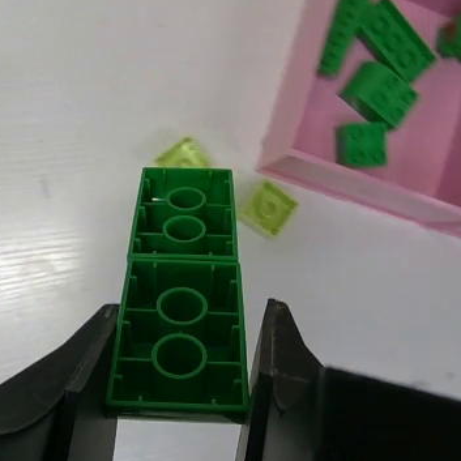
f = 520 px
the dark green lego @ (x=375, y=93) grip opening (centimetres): 5
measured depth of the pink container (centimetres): 39
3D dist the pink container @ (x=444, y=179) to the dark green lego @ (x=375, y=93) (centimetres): 9
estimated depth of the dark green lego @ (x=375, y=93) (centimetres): 37
